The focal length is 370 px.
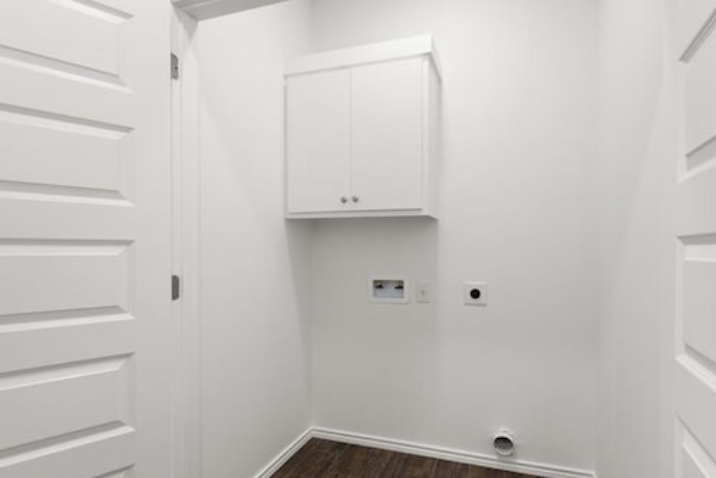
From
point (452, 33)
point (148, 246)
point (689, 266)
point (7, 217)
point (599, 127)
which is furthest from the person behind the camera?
point (452, 33)

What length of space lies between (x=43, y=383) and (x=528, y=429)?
2.08 metres

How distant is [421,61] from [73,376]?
6.27 feet

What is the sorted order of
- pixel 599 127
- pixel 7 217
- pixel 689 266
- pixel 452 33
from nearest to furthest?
pixel 689 266 < pixel 7 217 < pixel 599 127 < pixel 452 33

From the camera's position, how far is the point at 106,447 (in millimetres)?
1192

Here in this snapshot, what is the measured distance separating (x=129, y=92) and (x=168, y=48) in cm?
23

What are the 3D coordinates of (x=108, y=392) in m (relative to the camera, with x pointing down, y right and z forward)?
(0.48, -0.76, 1.20)

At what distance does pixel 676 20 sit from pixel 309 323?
220 centimetres

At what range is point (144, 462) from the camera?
50.0 inches

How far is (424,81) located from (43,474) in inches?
81.5

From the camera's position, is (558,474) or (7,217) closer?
(7,217)

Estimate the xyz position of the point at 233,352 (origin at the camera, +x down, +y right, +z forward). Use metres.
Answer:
(0.54, -0.58, 1.81)

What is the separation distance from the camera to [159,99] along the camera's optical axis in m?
1.34

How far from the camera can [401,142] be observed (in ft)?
6.41

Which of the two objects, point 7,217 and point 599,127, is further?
point 599,127

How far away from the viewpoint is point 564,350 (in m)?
1.87

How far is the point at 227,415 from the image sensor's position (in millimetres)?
1764

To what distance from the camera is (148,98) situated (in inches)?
51.4

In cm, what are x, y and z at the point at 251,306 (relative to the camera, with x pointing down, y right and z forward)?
(35, -53, 193)

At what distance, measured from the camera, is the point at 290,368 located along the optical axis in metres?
2.24

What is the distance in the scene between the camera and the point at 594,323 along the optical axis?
5.97 feet

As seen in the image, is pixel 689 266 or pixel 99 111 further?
pixel 99 111

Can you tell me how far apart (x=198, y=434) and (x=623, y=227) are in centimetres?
190
